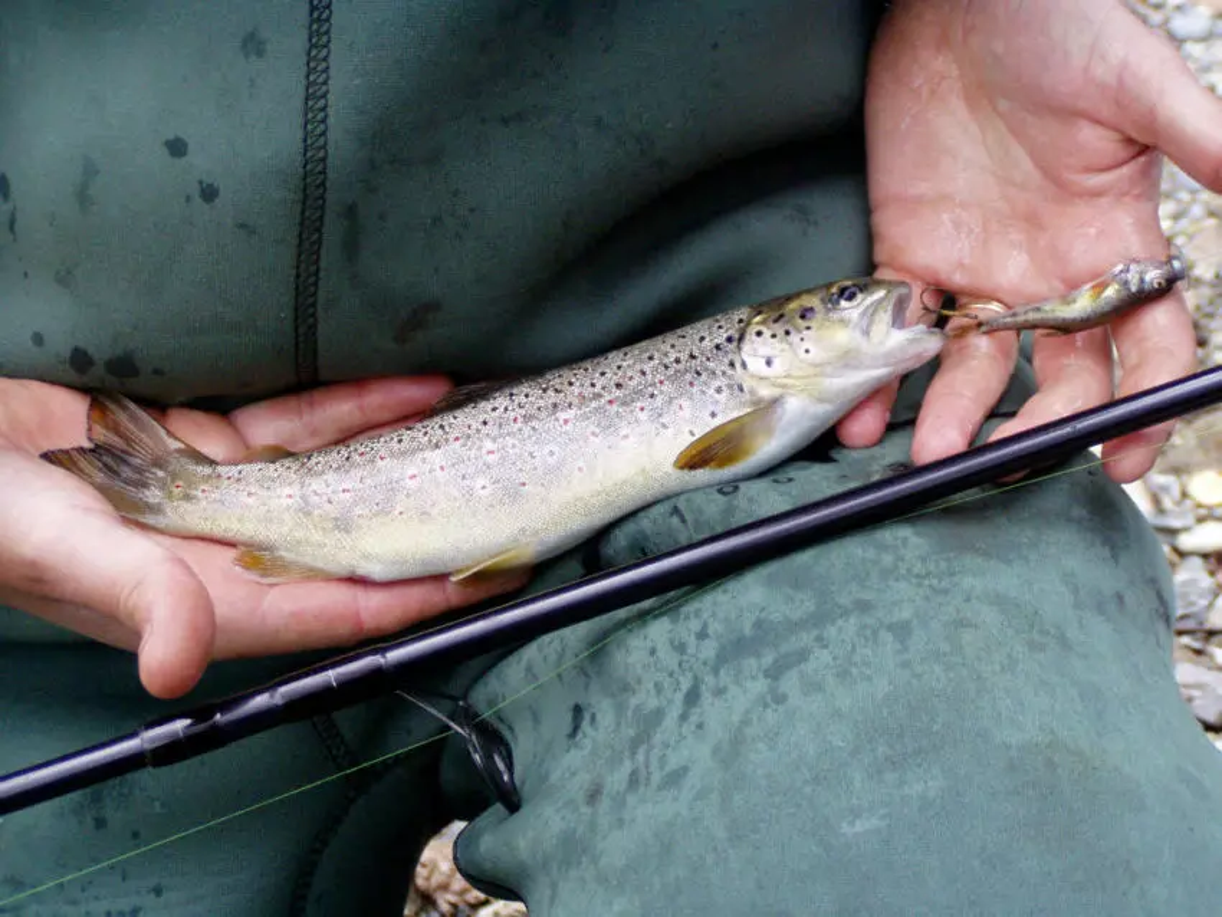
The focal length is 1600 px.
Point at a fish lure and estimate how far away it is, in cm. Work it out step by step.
Position in the image: (1078, 301)
Edge pixels: (949, 332), (1185, 275)
Size in the image = √((1185 - 949)² + (332 - 275)²) = 243 px
True size ≈ 6.8 cm
Distance = focal length · true size / size in the image = 1600 · 6.8 / 243 = 44.8 cm
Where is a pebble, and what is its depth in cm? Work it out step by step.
Position in the image: (1193, 591)
Edge pixels: (1193, 556), (1195, 625)
Size in the image = √((1195 - 1193)² + (625 - 556)²) = 69 px
True size ≈ 2.8 cm
Distance = focal length · true size / size in the image = 1600 · 2.8 / 69 = 64.9 cm
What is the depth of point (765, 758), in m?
0.390
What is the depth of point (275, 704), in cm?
41.3
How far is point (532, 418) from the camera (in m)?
0.501
